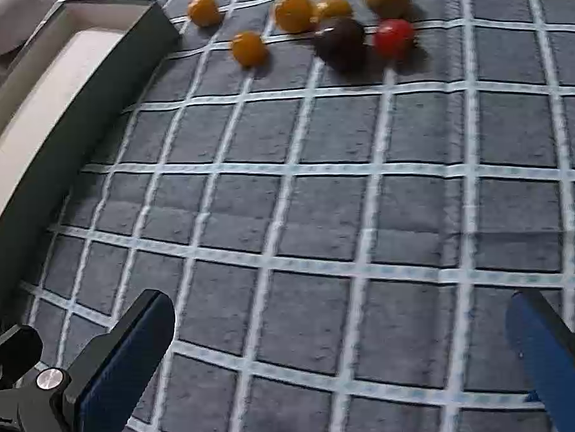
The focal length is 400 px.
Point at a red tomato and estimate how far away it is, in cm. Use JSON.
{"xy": [393, 41], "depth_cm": 17.5}
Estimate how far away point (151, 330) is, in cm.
9.2
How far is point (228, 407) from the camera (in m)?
0.132
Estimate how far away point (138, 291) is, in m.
0.166
